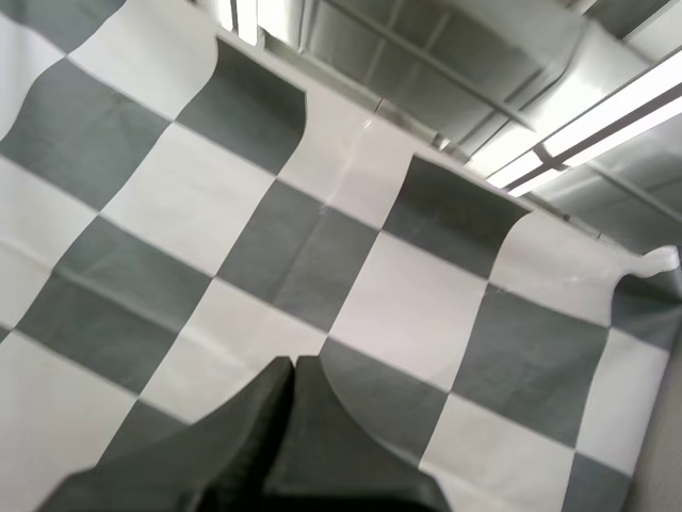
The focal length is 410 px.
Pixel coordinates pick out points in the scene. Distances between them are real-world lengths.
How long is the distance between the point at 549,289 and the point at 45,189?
644mm

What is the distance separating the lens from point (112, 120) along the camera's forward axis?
53.2 centimetres

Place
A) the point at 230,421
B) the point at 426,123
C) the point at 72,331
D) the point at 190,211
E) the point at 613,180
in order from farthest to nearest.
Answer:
the point at 426,123
the point at 613,180
the point at 190,211
the point at 72,331
the point at 230,421

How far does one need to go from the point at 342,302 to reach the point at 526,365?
0.787ft

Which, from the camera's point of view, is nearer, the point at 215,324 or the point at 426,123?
the point at 215,324

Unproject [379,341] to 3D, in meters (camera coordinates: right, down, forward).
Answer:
(0.044, 0.099, 0.501)

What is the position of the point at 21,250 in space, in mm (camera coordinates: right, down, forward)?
(-364, -12, 463)

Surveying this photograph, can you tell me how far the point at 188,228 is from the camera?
514mm

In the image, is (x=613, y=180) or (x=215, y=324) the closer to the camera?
(x=215, y=324)

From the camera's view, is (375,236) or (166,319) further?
(375,236)

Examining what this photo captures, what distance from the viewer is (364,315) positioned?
0.511 meters

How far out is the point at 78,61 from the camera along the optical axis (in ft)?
1.773

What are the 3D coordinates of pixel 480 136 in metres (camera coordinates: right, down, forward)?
(0.862, -0.785, 2.598)

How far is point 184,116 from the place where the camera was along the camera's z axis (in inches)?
21.92

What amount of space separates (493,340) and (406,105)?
2475mm

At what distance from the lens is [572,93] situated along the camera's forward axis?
1.960 metres

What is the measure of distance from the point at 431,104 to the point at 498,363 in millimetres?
2376

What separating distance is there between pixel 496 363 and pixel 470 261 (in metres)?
0.135

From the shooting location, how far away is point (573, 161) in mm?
2100

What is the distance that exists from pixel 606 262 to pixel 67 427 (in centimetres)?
68.7

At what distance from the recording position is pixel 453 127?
8.719 ft

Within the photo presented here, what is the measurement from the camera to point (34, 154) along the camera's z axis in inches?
19.52

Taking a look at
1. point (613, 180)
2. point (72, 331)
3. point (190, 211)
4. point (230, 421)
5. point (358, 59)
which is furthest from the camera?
point (358, 59)
